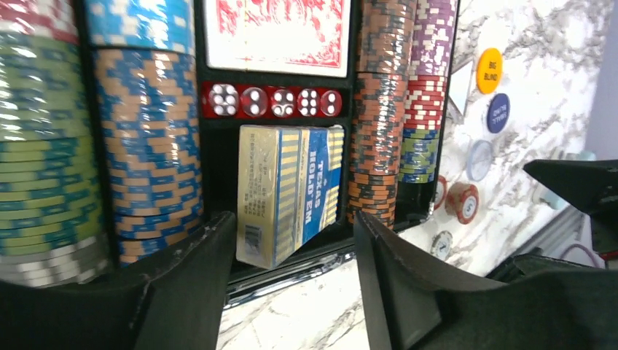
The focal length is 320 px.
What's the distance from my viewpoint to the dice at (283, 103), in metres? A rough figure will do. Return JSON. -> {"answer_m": 0.18}
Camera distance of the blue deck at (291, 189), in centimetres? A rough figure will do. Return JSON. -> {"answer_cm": 16}
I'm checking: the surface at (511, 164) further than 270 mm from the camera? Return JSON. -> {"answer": true}
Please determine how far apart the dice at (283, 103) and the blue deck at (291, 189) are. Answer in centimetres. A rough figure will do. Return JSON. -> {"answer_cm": 5}
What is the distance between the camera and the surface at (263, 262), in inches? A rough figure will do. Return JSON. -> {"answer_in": 6}
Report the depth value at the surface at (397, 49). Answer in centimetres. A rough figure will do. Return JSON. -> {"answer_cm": 20}
